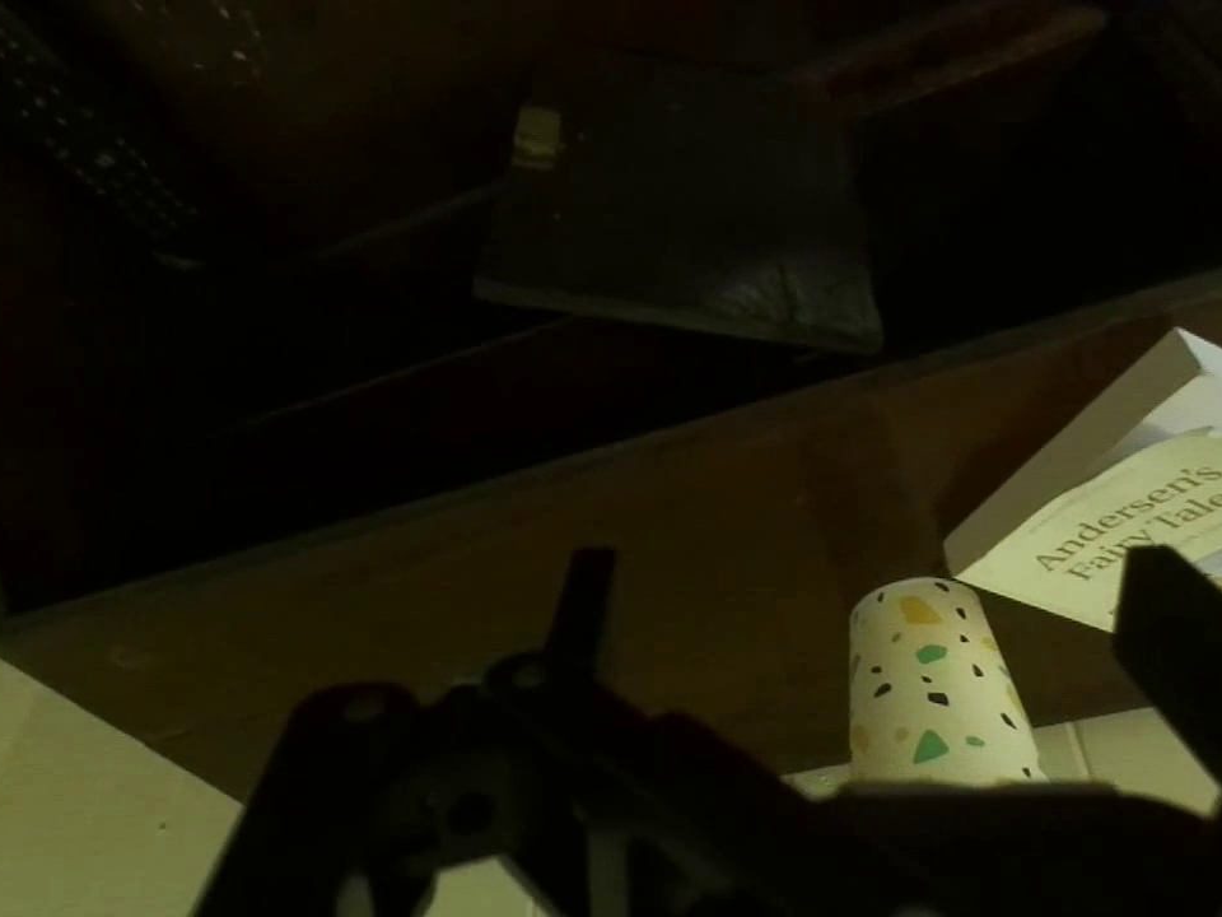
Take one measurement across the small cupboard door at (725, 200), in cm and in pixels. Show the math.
Physical span ≈ 15.0 cm
Opposite edges: (511, 170), (866, 220)
Span in pixels = sqrt((866 - 511)^2 + (220 - 170)^2) = 359 px
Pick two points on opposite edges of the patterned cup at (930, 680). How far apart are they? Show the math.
Physical span ≈ 6.4 cm
Opposite edges: (849, 680), (1012, 681)
Span in pixels = sqrt((1012 - 849)^2 + (681 - 680)^2) = 163 px
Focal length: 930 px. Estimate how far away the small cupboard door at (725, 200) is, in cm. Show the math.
Depth = focal length * physical span / span in pixels = 930 * 15.0 / 359 = 38.9 cm
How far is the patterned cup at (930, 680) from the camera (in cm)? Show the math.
Depth = focal length * physical span / span in pixels = 930 * 6.4 / 163 = 36.5 cm
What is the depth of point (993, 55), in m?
0.497
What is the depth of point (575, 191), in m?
0.373
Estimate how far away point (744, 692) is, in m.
0.477
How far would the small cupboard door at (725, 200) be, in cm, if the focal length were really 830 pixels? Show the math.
Depth = focal length * physical span / span in pixels = 830 * 15.0 / 359 = 34.7 cm
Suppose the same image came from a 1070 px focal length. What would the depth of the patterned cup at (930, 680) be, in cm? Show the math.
Depth = focal length * physical span / span in pixels = 1070 * 6.4 / 163 = 42.0 cm
